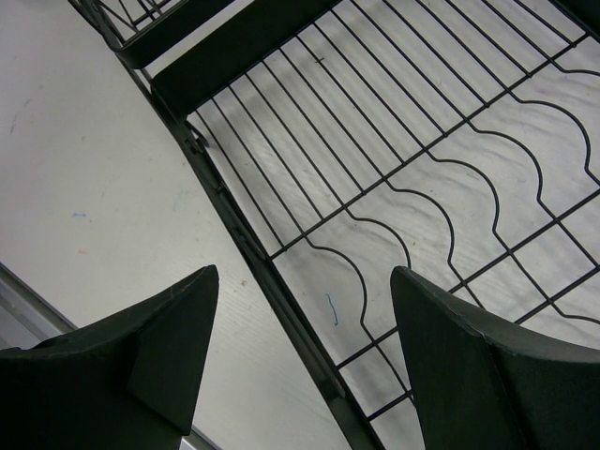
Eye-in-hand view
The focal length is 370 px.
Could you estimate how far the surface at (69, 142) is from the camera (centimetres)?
Around 37.3 centimetres.
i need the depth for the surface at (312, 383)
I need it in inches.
Roughly 10.7 inches.
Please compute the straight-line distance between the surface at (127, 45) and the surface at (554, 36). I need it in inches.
Roughly 11.7 inches.
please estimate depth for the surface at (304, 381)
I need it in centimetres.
The depth is 27.3 centimetres.
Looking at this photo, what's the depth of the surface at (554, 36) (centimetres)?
It's 27.1 centimetres away.
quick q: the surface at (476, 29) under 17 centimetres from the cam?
No.
